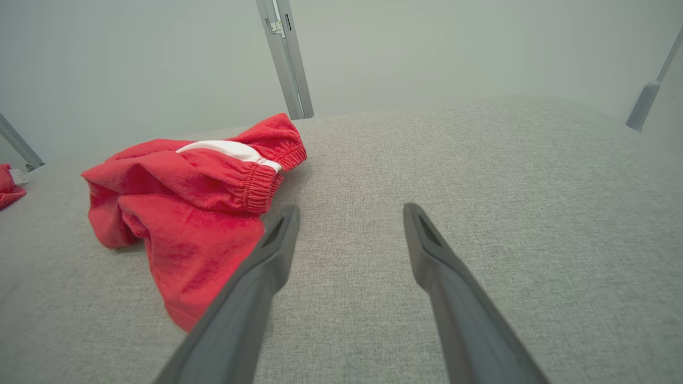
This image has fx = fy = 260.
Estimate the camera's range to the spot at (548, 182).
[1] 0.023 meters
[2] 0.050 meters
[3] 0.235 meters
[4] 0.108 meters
3
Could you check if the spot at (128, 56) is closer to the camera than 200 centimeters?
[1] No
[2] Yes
2
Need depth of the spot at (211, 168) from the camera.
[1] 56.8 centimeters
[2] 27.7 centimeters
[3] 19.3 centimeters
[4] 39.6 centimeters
3
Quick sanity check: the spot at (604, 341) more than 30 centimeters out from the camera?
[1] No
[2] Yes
1
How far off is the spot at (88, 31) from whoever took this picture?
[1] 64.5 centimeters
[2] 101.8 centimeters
1
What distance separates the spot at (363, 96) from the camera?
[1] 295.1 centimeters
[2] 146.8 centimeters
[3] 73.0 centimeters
3
